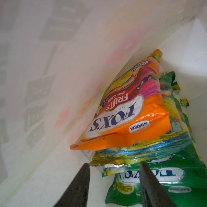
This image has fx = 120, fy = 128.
Is the green packet at 166,181 beyond where the jaws end up after a 12 millimeters advance along their pointing direction?
Answer: yep
how far should the hand go to the side and up or down to be in front of the green packet at 166,181
(Unit: millimetres) Digits only. Count right and up as positive.
Answer: (64, -54)
So if I just push forward from here, do I pass within 44 millimeters of the orange snack packet at 127,114?
Answer: yep
What distance lies between the yellow-green packet at 139,152 and the tips of the gripper (millimetres)? Digits only.
Answer: 54
